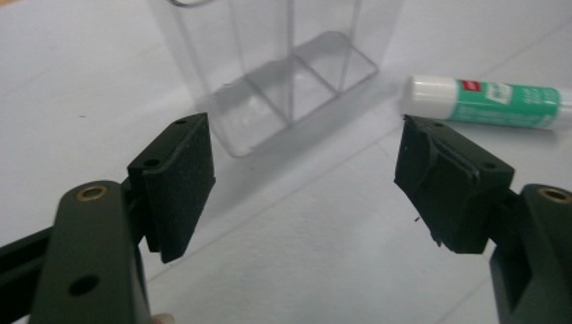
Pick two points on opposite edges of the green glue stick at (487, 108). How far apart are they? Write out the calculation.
Actual span: about 2.5 cm
Edges: (486, 124), (490, 82)
Span in pixels = sqrt((490 - 486)^2 + (124 - 82)^2) = 42 px
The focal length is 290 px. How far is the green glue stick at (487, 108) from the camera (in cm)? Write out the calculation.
Distance from the camera = focal length * actual span / span in pixels = 290 * 2.5 / 42 = 17.3 cm
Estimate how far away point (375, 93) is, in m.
0.202
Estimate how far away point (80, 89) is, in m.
0.211
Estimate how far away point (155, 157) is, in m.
0.079
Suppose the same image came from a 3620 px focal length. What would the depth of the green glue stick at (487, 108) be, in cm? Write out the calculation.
Distance from the camera = focal length * actual span / span in pixels = 3620 * 2.5 / 42 = 215.5 cm
